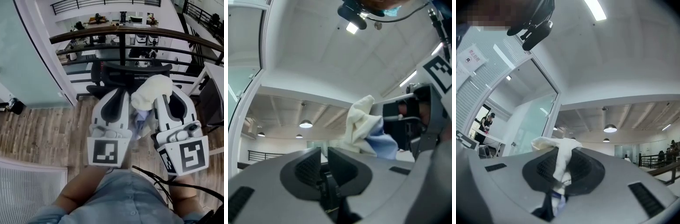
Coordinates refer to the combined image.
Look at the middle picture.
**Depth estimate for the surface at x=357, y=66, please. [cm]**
252.3

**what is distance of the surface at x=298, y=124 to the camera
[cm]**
492.3

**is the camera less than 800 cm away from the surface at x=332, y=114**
yes

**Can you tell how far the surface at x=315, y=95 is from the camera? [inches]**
49.9

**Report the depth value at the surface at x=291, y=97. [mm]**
1089

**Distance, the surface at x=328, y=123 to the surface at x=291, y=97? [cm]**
489.2

